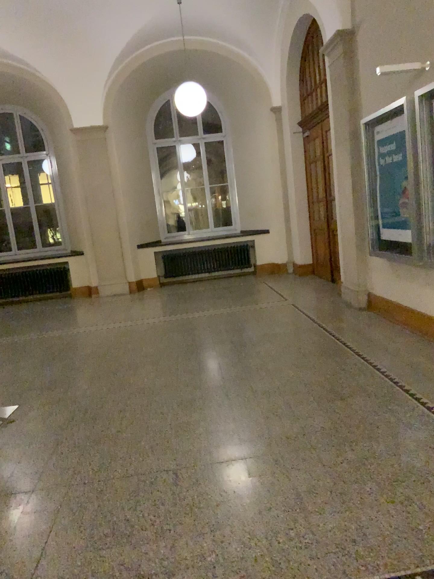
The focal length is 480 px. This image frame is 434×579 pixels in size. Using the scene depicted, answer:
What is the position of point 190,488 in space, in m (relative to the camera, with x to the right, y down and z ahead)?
(-0.14, 1.06, 2.49)

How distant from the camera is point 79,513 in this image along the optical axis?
2.39 metres

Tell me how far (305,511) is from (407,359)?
221cm

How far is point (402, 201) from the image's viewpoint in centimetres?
461

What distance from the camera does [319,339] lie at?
486 centimetres

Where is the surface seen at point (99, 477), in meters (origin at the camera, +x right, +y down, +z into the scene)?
(-0.65, 1.09, 2.70)

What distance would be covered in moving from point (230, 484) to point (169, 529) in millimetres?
425

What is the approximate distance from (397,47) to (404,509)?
395 centimetres

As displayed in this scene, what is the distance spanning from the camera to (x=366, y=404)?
127 inches

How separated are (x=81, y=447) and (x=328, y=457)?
1.54m

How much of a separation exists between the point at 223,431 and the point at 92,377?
5.95ft

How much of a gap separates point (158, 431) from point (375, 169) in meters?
3.45

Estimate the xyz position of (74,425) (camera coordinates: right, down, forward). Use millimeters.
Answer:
(-1011, 1015, 3441)

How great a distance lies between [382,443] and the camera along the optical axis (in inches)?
107

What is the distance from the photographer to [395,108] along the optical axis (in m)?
4.40

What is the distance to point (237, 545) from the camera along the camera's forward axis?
6.68 feet

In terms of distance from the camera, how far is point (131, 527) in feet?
7.33

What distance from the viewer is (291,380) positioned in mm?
3854
